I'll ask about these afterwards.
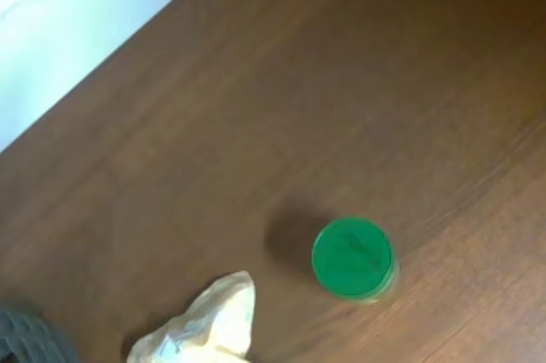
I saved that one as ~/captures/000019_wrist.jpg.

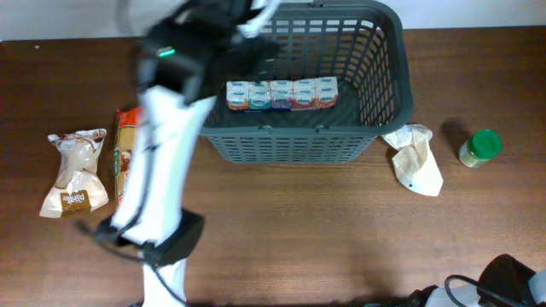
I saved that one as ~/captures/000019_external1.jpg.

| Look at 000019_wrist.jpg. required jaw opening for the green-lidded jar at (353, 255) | 6.8cm |
